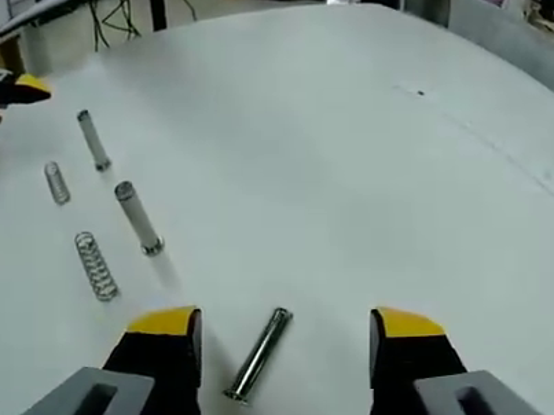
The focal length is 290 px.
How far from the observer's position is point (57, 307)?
0.15m

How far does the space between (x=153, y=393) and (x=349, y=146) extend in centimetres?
25.2

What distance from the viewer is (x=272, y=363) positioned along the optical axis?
0.464ft

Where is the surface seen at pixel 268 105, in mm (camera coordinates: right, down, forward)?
(-9, -113, 308)

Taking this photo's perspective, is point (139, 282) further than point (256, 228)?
No

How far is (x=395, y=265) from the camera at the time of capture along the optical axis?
183 millimetres

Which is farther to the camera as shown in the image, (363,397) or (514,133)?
(514,133)

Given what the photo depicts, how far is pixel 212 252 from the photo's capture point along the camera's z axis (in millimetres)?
186

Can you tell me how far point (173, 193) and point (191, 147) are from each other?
0.06 meters

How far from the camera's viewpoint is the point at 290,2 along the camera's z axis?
3675 mm

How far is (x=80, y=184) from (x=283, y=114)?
21.5 cm

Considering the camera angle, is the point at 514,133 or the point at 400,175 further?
the point at 514,133

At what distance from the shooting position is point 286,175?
0.23m

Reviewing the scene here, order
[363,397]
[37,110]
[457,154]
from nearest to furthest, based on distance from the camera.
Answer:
[363,397] < [457,154] < [37,110]

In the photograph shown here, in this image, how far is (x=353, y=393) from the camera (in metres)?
0.13

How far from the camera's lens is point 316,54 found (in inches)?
16.76

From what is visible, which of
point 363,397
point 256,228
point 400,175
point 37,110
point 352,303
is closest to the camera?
point 363,397

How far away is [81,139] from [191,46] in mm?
289

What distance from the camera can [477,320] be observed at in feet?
0.50

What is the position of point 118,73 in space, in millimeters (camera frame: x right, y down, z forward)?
(-250, -207, 374)

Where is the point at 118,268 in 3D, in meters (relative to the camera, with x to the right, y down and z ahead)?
(-0.105, 0.043, 0.172)

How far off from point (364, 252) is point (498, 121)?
1.151 feet

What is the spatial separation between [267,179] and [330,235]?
0.07 m
